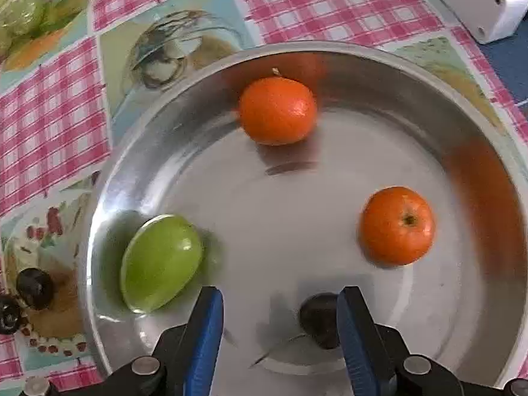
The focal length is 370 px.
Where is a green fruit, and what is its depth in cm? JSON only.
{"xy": [164, 255], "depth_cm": 17.0}
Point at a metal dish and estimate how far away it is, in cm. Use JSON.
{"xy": [277, 214], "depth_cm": 19.8}
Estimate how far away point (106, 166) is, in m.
0.19
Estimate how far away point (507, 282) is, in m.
0.15
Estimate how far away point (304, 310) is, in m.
0.17
